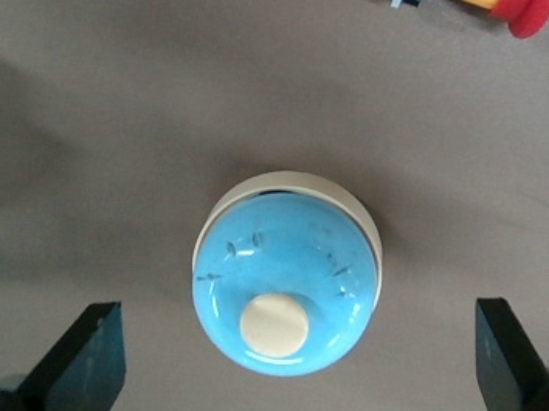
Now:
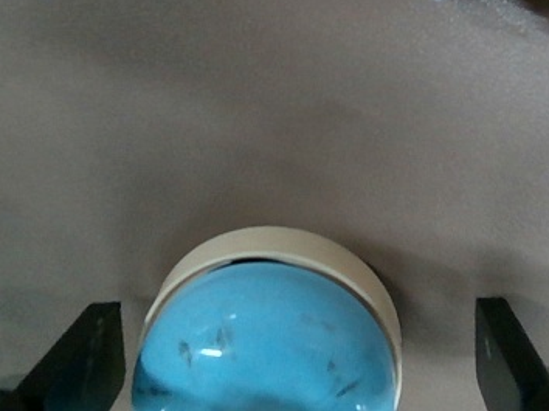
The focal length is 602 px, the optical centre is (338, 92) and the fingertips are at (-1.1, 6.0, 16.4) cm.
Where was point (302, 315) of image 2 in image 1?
[310, 224]
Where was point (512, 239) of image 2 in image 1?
[459, 177]
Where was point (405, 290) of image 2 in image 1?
[383, 214]
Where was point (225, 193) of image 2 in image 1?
[254, 147]
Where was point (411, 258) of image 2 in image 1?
[387, 191]
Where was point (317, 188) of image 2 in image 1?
[319, 141]
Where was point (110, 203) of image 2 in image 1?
[171, 157]
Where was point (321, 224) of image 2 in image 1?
[323, 167]
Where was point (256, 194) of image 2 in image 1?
[276, 147]
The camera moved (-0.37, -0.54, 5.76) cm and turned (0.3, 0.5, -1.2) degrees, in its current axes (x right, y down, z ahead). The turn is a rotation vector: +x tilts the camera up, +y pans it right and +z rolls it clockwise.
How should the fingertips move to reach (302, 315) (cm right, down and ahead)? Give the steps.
In image 1: (310, 224)
Lens distortion: small
Without the rotation = (310, 224) rotated by (-0.3, -0.5, 1.2) degrees = (302, 227)
Parallax in y = 227 − 315 = -88 px
Pixels from centre = 227 − 92 = 135 px
Depth = (focal length × move down − pixels from centre × move ahead) / parallax = (602 × (-0.54) − 135 × 5.76) / (-88) = (-325.08 − 777.6) / (-88) = -1102.68 / (-88) = 12.5 cm
Right of the camera = (x − centre x) × depth / focal length = (302 − 338) × 12.5 / 602 = -0.7 cm
Down from the camera = (y − centre y) × depth / focal length = (315 − 92) × 12.5 / 602 = 4.6 cm
Offset = (right, down, depth) − fingertips = (-0.7, 4.6, 12.5) − (-1.1, 6.0, 16.4) = (0.4, -1.4, -3.9) cm
Between the fingers? maybe
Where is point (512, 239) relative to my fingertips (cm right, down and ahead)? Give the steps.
In image 1: (459, 177)
Lens distortion: small
Without the rotation = (459, 177) rotated by (-0.3, -0.5, 1.2) degrees = (452, 183)
Parallax in x = 452 − 512 = -60 px
Pixels from centre = 452 − 338 = 114 px
Depth = (focal length × move right − pixels from centre × move ahead) / parallax = (602 × (-0.37) − 114 × 5.76) / (-60) = (-222.74 − 656.64) / (-60) = -879.38 / (-60) = 14.7 cm
Right of the camera = (x − centre x) × depth / focal length = (512 − 338) × 14.7 / 602 = 4.2 cm
Down from the camera = (y − centre y) × depth / focal length = (239 − 92) × 14.7 / 602 = 3.6 cm
Offset = (right, down, depth) − fingertips = (4.2, 3.6, 14.7) − (-1.1, 6.0, 16.4) = (5.3, -2.4, -1.7) cm
Between the fingers? no
